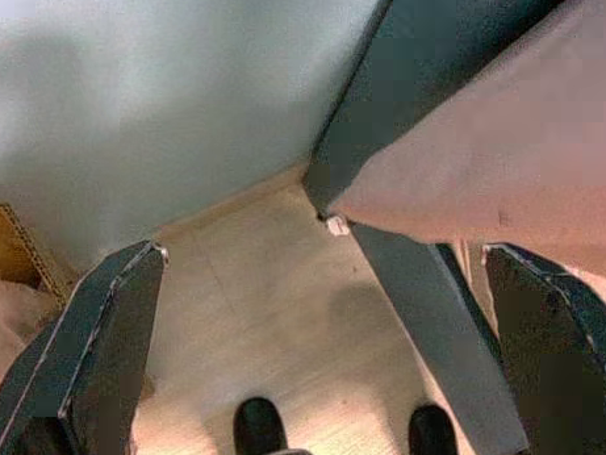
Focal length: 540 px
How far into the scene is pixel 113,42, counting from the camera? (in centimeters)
38
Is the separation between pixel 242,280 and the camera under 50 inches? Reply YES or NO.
YES
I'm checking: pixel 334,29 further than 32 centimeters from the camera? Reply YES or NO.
YES
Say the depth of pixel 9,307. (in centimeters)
46
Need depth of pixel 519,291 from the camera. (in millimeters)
98
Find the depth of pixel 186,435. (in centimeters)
72
